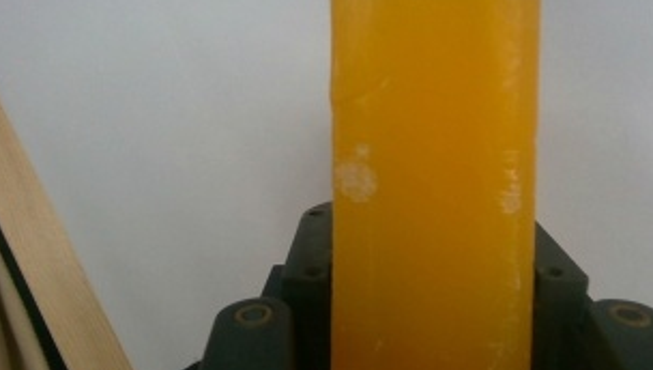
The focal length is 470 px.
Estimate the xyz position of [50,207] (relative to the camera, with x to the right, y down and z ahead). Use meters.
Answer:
(-0.103, 0.009, 0.186)

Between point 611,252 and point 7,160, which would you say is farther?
point 7,160

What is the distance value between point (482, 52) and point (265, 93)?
0.417ft

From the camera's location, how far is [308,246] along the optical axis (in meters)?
0.090

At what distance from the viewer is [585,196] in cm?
16.1

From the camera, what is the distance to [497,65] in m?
0.064

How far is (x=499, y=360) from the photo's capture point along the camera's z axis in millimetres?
67

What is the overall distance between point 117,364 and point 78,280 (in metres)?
0.034

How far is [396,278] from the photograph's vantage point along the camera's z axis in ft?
0.226

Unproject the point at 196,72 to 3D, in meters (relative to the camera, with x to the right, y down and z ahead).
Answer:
(-0.049, -0.043, 0.187)

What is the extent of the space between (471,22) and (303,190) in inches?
4.58

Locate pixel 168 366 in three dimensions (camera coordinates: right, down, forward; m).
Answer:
(-0.056, 0.065, 0.169)

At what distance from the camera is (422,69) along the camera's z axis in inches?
2.60

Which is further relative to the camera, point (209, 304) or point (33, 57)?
point (33, 57)

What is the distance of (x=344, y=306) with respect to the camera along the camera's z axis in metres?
0.071

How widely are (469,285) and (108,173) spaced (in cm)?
15.6

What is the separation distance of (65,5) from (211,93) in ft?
0.228

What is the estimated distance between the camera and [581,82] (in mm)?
168

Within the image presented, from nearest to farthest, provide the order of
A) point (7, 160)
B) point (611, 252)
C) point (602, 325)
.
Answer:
1. point (602, 325)
2. point (611, 252)
3. point (7, 160)

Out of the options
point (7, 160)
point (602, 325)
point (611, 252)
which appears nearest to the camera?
point (602, 325)

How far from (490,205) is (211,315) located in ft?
0.429

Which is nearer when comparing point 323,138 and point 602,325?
point 602,325

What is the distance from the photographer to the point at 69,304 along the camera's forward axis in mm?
179
